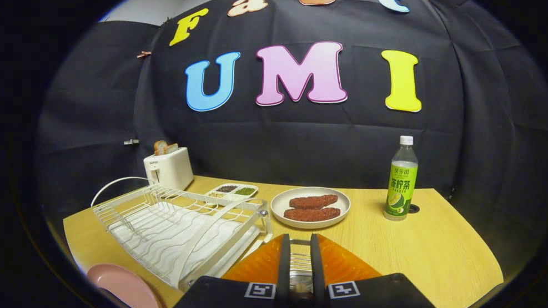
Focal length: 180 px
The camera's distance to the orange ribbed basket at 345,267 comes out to 3.0 inches.
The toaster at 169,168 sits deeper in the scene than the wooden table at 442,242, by 13.8 inches.
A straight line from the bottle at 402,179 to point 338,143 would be 13.8 inches long.
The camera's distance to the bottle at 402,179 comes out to 11.6 inches.
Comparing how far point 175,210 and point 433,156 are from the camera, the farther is point 433,156.
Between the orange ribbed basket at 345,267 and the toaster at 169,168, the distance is 23.9 inches.
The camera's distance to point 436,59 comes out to 16.9 inches.
